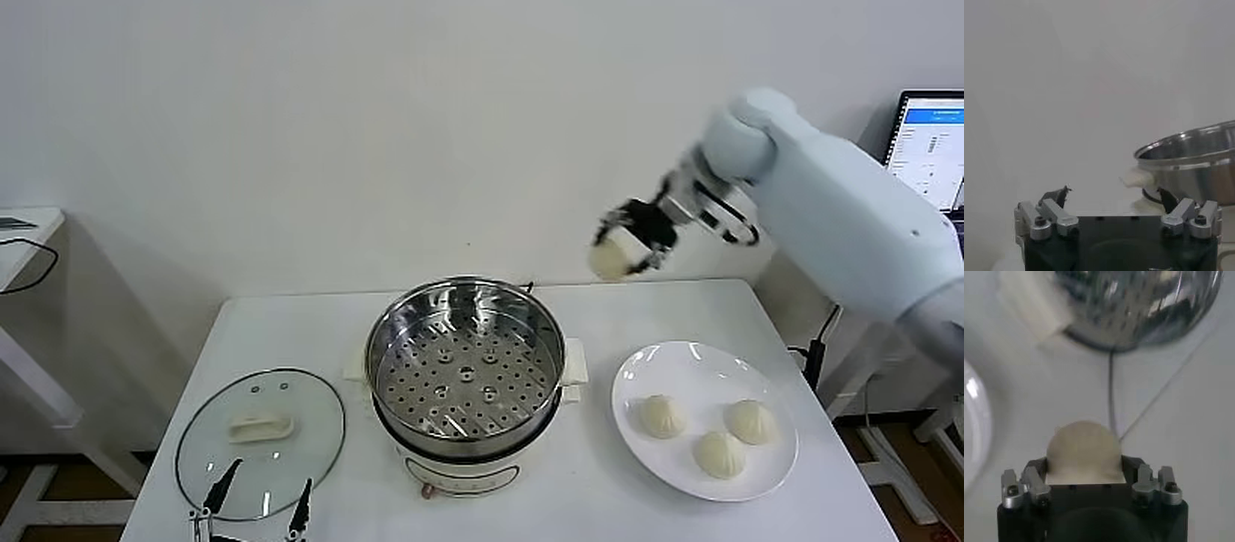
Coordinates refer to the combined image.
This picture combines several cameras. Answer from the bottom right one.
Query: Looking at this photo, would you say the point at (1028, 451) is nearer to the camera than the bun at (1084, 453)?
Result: no
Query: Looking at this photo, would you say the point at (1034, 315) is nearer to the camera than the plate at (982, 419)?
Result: yes
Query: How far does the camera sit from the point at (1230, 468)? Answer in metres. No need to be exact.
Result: 0.82 m
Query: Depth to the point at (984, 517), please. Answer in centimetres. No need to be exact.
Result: 43 cm
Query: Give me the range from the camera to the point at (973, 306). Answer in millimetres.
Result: 391 mm
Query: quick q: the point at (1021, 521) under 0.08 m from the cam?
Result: no
